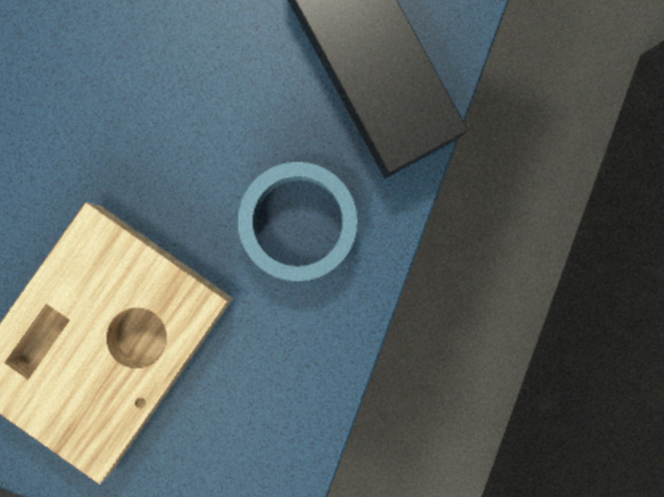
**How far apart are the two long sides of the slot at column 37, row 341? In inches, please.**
1.0

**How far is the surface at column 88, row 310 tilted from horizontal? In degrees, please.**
0

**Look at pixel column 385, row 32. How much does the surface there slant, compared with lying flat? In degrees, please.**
0

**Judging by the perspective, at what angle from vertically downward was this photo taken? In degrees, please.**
0

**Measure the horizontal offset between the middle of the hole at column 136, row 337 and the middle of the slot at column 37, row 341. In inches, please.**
3.3

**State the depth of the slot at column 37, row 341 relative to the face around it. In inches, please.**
1.5

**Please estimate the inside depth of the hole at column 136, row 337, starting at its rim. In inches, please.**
1.7

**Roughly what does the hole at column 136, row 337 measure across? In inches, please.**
2.0

